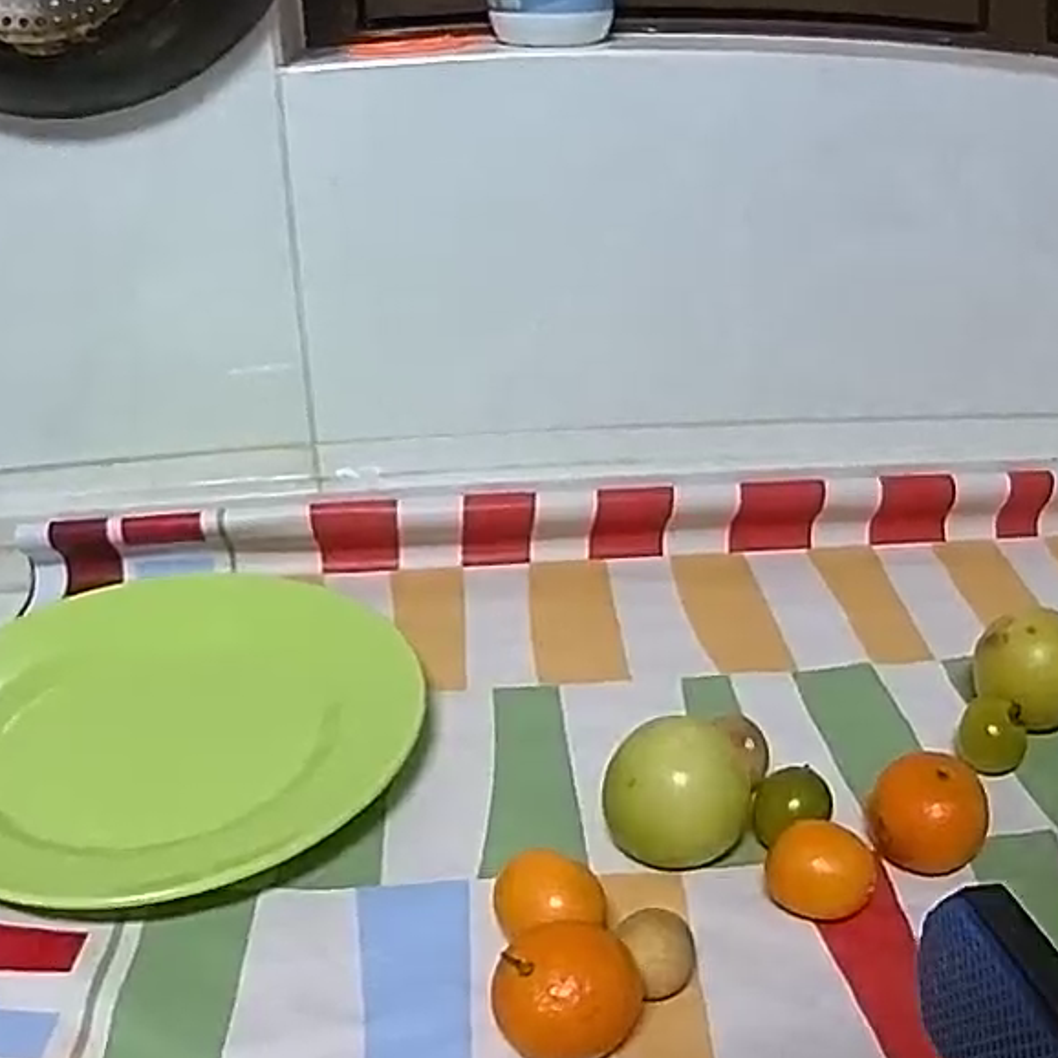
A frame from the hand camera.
Input: If one sentence says the small dark-green fruit near <793, 804> is not left of centre and another says the small dark-green fruit near <793, 804> is not right of centre, which sentence is correct, the second or the first?
Output: The first.
Input: If the items were listed from top to bottom as they appear in the image, would the big pale-green fruit near <674, 789> come before the small tan fruit near <656, 950>?
Output: Yes.
Input: If the small tan fruit near <656, 950> stays put and the larger orange near <927, 808> is nudged so they separate, which way is the larger orange near <927, 808> nudged, left or right, as the camera sees it?
Output: Right.
Input: Starting from the middle of the photo, should the arm slide right or left to avoid the yellow-green fruit near <1031, 667>?
Output: Left.
Input: Listing the yellow-green fruit near <1031, 667> and the big pale-green fruit near <674, 789> by position from left to right, someone accidentally reversed the order. Which ended up last, the yellow-green fruit near <1031, 667> or the big pale-green fruit near <674, 789>?
Output: The big pale-green fruit.
